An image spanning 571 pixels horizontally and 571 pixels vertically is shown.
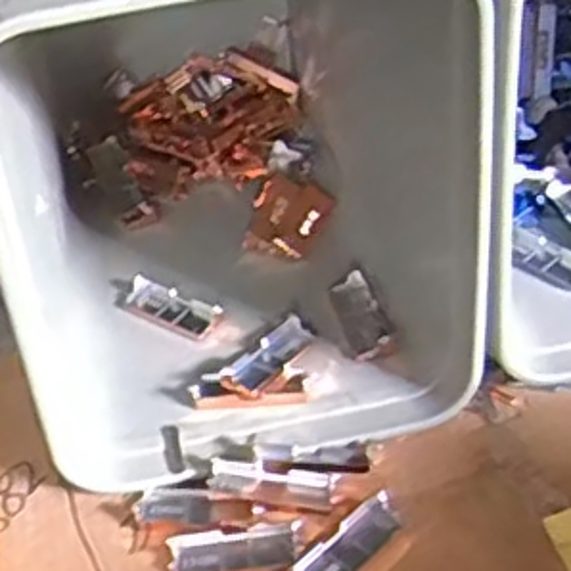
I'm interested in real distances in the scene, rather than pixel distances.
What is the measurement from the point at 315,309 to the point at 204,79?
217mm

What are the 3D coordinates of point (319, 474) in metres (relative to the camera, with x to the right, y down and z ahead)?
(0.016, 0.090, 0.528)

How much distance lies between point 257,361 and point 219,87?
0.243 m

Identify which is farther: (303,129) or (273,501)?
(303,129)

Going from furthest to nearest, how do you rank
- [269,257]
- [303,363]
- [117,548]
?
[269,257] → [303,363] → [117,548]

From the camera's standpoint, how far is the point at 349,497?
52.7 centimetres

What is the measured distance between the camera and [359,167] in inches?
25.75

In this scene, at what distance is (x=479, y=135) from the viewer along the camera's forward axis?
0.457m

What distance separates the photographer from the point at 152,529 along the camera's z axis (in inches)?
20.36

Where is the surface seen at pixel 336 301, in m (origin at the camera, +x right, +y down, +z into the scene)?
(0.028, 0.009, 0.612)

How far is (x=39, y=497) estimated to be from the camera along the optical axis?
1.759 feet

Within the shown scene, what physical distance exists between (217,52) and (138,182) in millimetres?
117

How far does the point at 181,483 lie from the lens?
0.530 metres

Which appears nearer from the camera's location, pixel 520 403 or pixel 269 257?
pixel 520 403

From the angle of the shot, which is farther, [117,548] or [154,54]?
[154,54]

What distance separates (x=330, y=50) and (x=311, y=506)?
0.275m

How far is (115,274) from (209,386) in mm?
117

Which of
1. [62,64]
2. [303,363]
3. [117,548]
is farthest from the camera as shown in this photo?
[62,64]

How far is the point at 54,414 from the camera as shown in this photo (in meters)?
0.492

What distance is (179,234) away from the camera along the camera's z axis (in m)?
0.672

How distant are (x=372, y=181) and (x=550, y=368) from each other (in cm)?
15.0

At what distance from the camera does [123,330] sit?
1.983ft

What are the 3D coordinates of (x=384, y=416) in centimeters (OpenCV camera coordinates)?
(4.9, 6.6, 55.5)
